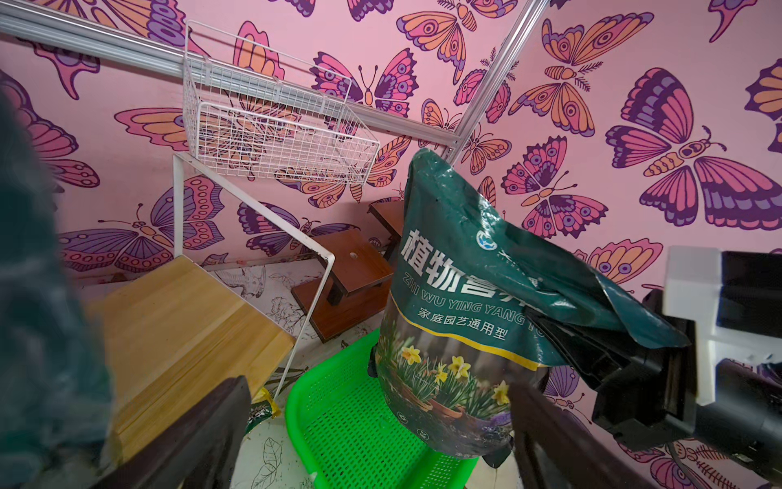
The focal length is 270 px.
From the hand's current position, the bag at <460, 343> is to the right.
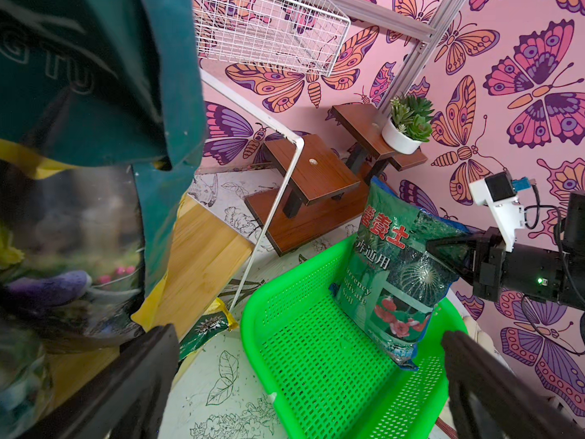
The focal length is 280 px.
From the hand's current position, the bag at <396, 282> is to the right.
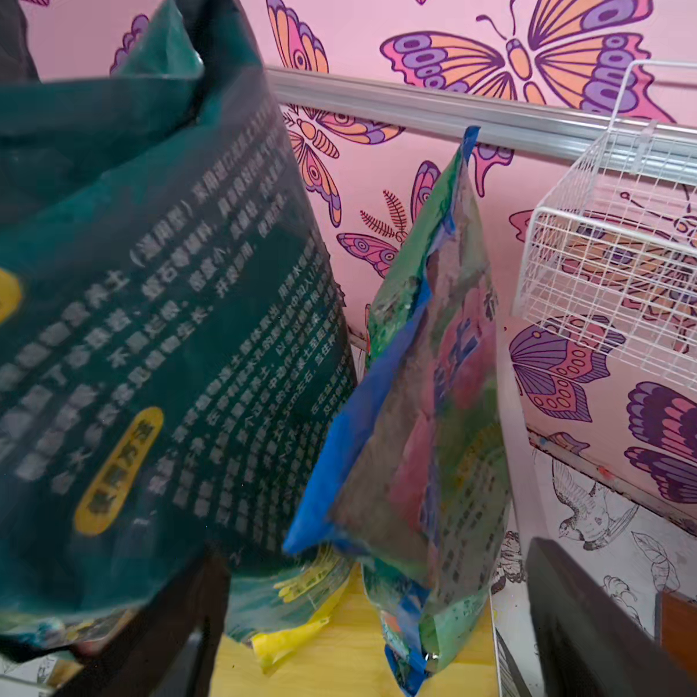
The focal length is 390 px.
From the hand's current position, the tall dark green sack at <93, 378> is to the left.
